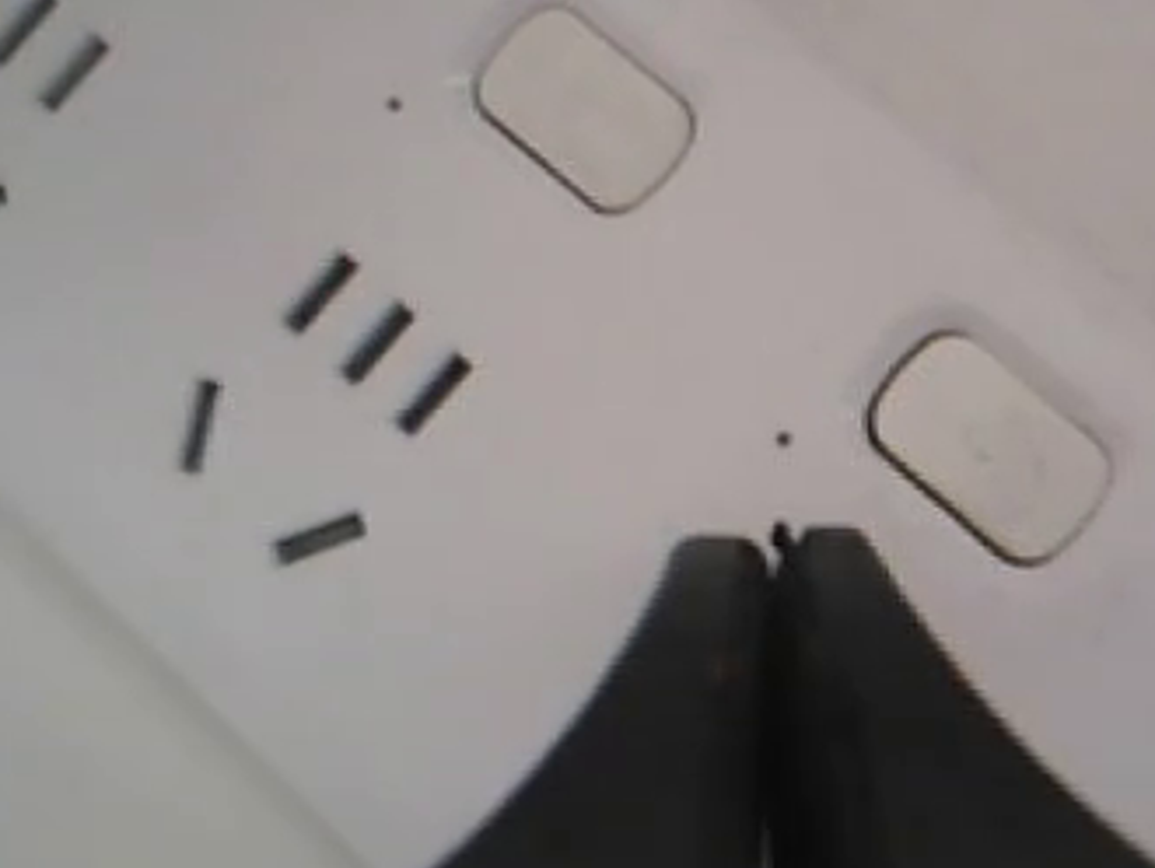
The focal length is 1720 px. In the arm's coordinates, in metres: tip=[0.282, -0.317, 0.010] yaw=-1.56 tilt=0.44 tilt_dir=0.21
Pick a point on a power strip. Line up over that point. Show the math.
Power strip: pixel (596, 320)
Spot straight below the gripper: (814, 660)
Offset right in the picture ≈ -0.017 m
Offset up in the picture ≈ 0.029 m
Picture right, in the arm's axes = (cos(yaw), sin(yaw)) = (cos(-1.56), sin(-1.56)) = (0.011, -1.000)
Picture up, in the arm's axes = (-sin(yaw), cos(yaw)) = (1.000, 0.011)
Move = offset right × picture right + offset up × picture up = -0.017 × (0.011, -1.000) + 0.029 × (1.000, 0.011) = (0.029, 0.017) m
Target = tip + move = (0.282, -0.317) + (0.029, 0.017) = (0.311, -0.300) m
Length of the move = √(0.029² + 0.017²) = 0.034 m
Lined up before moving (within 0.02 m)? 0.034 ≥ 0.02, so no
